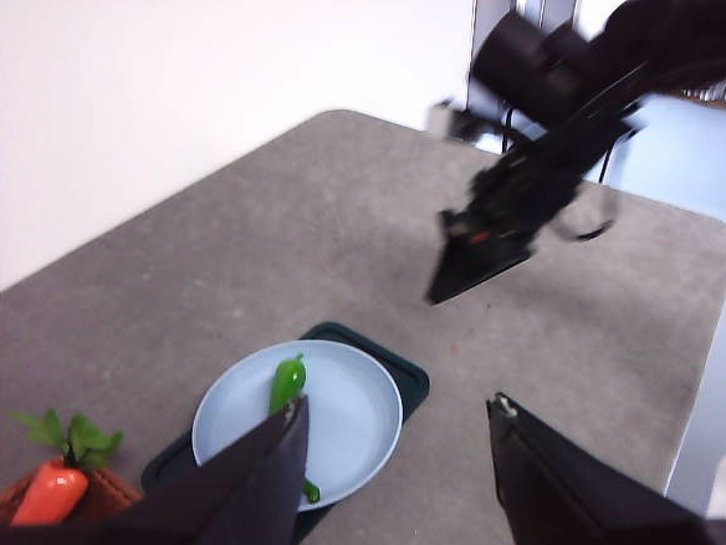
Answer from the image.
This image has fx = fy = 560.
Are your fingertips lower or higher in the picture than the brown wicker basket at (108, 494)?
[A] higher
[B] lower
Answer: [A]
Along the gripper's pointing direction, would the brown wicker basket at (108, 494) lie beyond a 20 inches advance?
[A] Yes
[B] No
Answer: [B]
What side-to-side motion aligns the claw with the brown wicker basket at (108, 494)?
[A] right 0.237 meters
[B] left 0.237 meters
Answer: [B]
